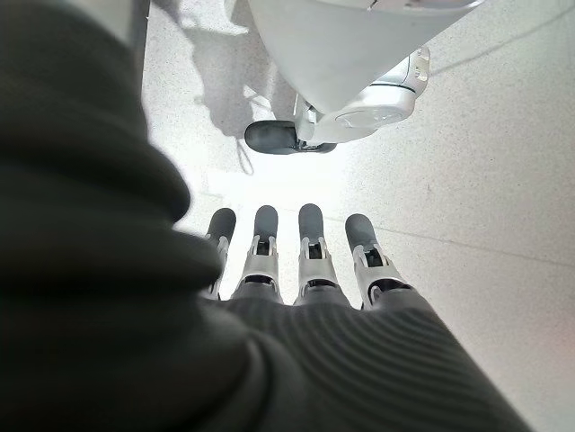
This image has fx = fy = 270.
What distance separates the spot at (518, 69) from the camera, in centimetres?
44.1 centimetres
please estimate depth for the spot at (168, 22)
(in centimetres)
45.9 centimetres
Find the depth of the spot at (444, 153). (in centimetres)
48.7 centimetres
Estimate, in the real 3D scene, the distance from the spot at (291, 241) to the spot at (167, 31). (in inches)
17.5 inches
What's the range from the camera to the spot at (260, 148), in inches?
19.3 inches
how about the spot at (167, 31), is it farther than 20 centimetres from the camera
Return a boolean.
true
